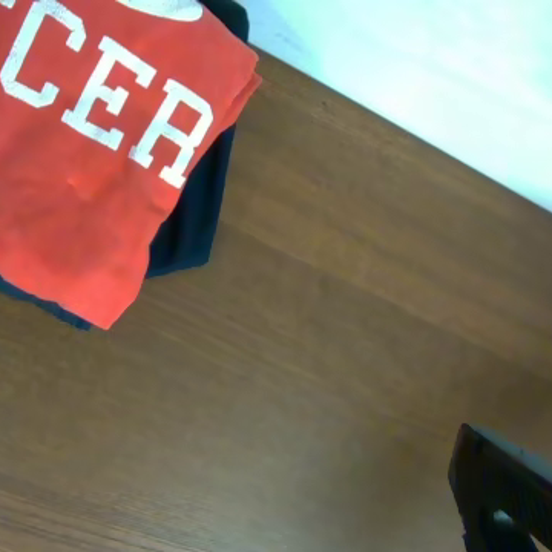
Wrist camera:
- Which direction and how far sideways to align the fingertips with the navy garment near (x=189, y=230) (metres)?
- Probably 0.019 m to the left.
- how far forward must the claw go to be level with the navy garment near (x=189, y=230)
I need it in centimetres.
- Close to 28.0 cm.
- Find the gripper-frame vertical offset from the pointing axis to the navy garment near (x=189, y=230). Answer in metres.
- Shift 0.061 m down.
